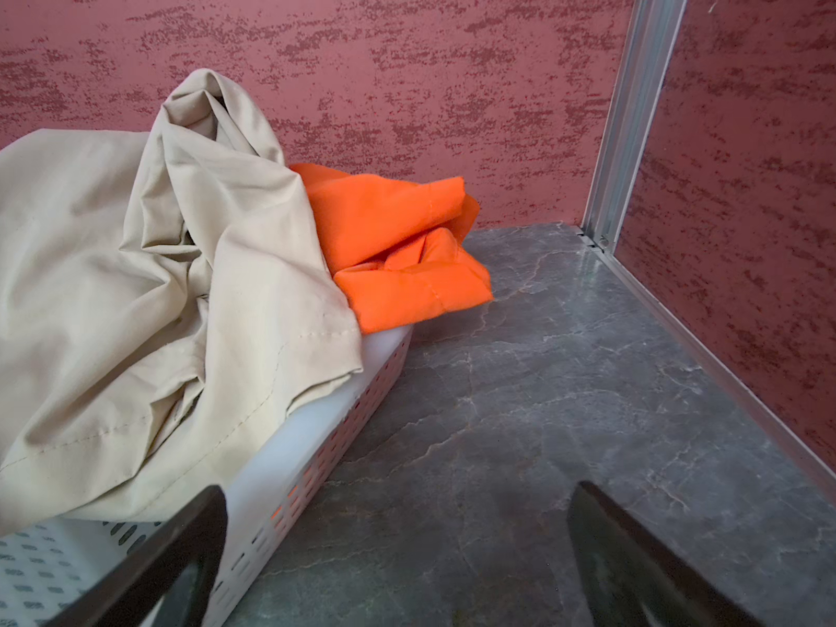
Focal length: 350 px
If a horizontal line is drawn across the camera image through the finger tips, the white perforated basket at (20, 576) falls below it.
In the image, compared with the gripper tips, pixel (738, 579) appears lower.
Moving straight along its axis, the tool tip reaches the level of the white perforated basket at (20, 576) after 0.035 m.
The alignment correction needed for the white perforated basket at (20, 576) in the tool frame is 0.176 m left and 0.096 m down.
